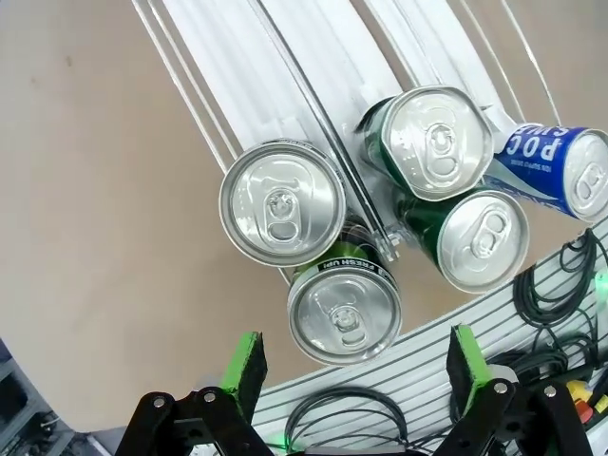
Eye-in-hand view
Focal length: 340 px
Given the surface at x=153, y=83 and the black can seen at x=344, y=307, the farther one from the lens is the surface at x=153, y=83.
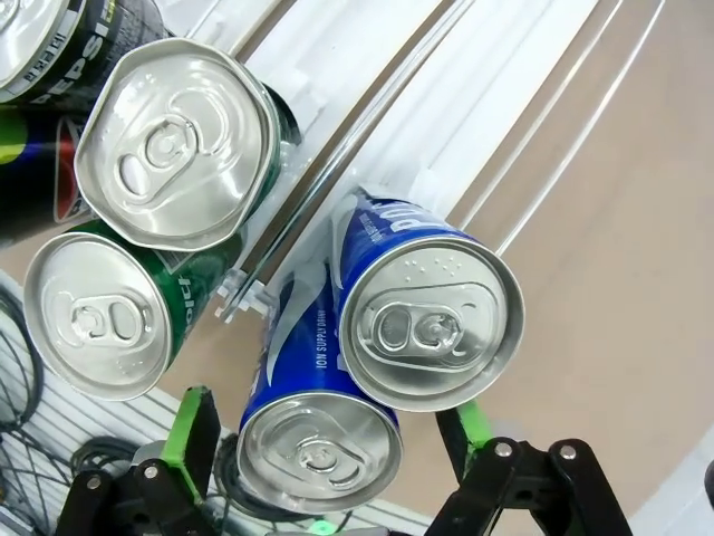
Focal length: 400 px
Given the surface at x=144, y=499 and the surface at x=623, y=453, the farther one from the lens is the surface at x=623, y=453.
